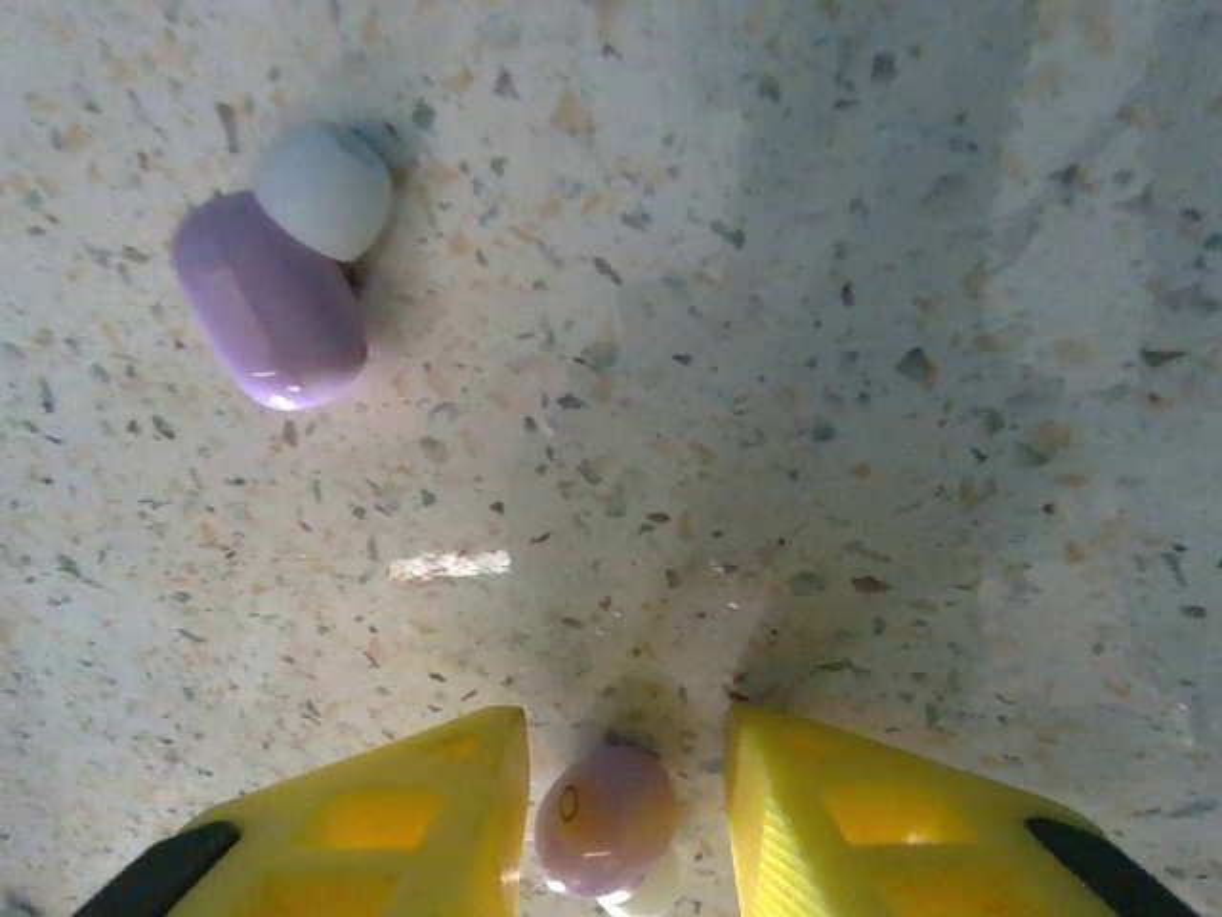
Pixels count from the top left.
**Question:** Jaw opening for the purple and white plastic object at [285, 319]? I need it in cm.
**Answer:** roughly 1.4 cm

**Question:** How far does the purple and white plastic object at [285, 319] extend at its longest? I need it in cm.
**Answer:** Somewhere around 2.1 cm.

